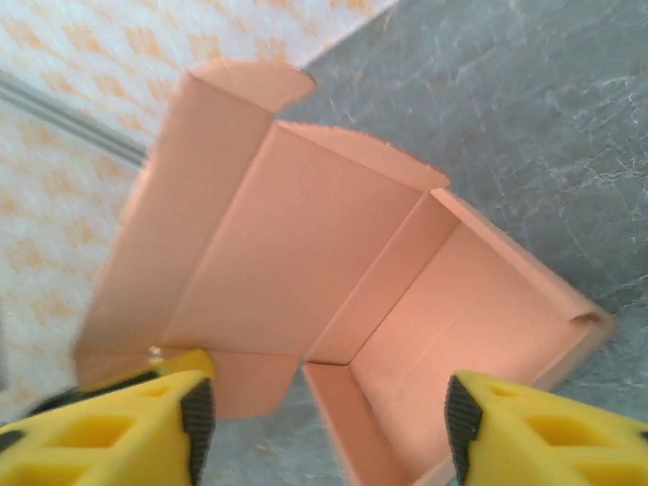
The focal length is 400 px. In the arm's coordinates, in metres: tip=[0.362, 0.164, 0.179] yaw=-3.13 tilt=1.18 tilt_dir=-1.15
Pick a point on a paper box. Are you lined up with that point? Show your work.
Paper box: at (277, 243)
Going straight down, the gripper lands at: (560, 437)
Offset right in the image ~ -0.073 m
Offset up in the image ~ 0.089 m
Image right, in the arm's axes = (cos(yaw), sin(yaw)) = (cos(-3.13), sin(-3.13)) = (-1.000, -0.012)
Image up, in the arm's axes = (-sin(yaw), cos(yaw)) = (0.012, -1.000)
Move = offset right * image right + offset up * image up = -0.073 * (-1.000, -0.012) + 0.089 * (0.012, -1.000) = (0.074, -0.088) m
Goal = tip + move = (0.362, 0.164) + (0.074, -0.088) = (0.436, 0.076) m
Length of the move = sqrt(0.074**2 + (-0.088)**2) = 0.115 m
Lined up (within 0.02 m)? 0.115 >= 0.02, so no
